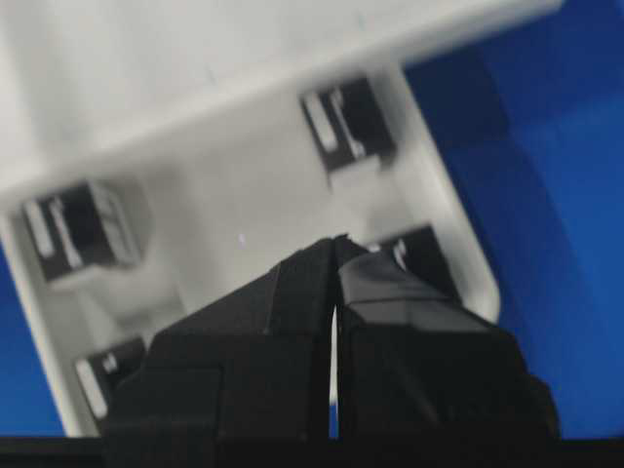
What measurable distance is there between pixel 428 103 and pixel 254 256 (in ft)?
0.535

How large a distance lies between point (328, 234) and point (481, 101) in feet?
0.469

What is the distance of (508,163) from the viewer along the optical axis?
1.445 feet

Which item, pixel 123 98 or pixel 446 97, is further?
pixel 446 97

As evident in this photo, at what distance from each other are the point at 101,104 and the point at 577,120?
317 millimetres

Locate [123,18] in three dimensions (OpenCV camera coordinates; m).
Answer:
(-0.113, -0.137, 0.385)

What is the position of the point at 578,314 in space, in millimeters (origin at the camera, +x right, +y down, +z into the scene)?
(182, 48, 426)

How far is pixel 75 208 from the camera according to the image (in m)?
0.402

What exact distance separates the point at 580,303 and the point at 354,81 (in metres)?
0.212

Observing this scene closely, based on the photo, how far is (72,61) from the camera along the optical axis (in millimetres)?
383

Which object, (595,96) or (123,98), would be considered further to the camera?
(595,96)

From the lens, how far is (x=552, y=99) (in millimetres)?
443

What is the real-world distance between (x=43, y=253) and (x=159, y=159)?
10.0cm

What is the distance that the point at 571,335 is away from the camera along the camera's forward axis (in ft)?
1.394

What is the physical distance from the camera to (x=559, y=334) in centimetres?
42.5

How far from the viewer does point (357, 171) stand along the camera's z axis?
1.333 ft

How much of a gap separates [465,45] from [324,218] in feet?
0.524

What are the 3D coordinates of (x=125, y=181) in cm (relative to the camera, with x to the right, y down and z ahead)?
(-12.9, -4.3, 44.7)

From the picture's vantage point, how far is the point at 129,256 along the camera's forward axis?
0.426m

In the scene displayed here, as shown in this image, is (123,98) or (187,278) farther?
(187,278)

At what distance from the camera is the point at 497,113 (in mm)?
445
